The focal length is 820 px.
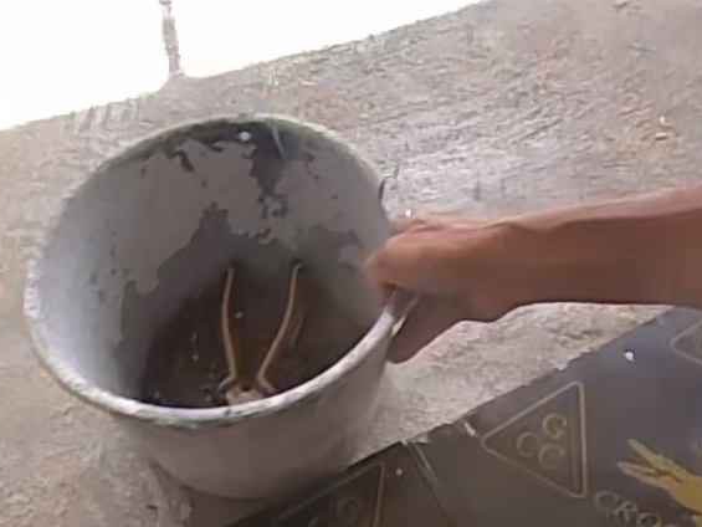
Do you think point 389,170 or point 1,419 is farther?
point 389,170

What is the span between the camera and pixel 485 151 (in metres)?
0.891

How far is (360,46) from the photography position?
102.2 centimetres

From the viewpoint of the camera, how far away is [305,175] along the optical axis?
0.691 meters

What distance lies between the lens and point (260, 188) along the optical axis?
70.4 centimetres

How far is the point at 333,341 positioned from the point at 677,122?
1.520 ft

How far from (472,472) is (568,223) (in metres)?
0.210

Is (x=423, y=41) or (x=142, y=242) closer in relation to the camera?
(x=142, y=242)

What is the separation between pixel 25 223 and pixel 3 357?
17.6cm

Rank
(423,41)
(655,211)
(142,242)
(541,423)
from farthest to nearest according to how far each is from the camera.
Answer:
(423,41), (142,242), (541,423), (655,211)

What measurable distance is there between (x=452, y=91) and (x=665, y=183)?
259 mm

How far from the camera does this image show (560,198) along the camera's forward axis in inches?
33.36

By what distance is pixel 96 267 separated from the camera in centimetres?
64.9

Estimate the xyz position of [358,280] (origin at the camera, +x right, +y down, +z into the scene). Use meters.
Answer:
(0.006, 0.015, 0.722)

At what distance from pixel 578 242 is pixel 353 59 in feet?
1.955

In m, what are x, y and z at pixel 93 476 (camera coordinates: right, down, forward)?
(-0.217, 0.180, 0.682)

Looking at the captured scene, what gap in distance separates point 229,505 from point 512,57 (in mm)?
621

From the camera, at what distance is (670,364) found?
0.642 meters

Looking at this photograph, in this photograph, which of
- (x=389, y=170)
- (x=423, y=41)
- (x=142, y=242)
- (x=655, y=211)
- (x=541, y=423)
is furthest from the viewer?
(x=423, y=41)

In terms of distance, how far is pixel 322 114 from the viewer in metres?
0.956

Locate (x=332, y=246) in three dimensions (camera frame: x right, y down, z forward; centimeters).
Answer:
(-1.6, -1.5, 72.0)

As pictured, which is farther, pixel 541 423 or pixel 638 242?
pixel 541 423

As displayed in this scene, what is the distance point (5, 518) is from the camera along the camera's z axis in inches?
26.13
